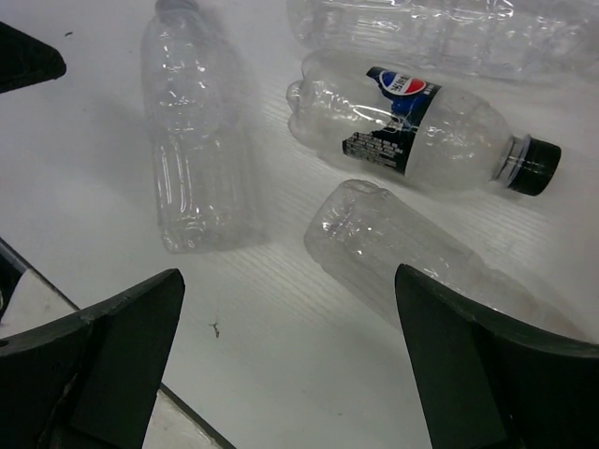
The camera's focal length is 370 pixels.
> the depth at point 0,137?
roughly 402 mm
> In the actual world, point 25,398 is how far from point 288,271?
roughly 222 mm
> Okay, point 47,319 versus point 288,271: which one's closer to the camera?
point 288,271
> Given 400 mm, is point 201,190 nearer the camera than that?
yes
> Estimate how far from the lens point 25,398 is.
roughly 65 mm
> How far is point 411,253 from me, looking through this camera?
roughly 252 mm
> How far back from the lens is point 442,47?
roughly 242 mm
